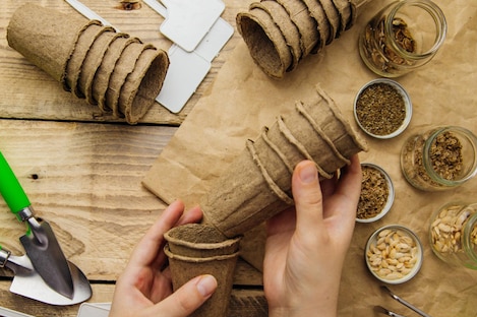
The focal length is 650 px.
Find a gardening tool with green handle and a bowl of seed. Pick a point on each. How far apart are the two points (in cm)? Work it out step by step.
Gardening tool with green handle: at (23, 210), depth ≈ 61.1 cm
Bowl of seed: at (382, 109), depth ≈ 61.3 cm
Difference across the image ≈ 35.0 cm
Depth difference = 61.3 − 61.1 = 0.2 cm
Total distance = √(difference across the image² + depth difference²) = √(35.0² + 0.2²) = 35.0 cm
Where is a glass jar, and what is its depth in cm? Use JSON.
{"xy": [475, 235], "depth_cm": 60.4}
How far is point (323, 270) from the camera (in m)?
0.55
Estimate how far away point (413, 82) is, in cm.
62.4
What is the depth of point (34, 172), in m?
0.64
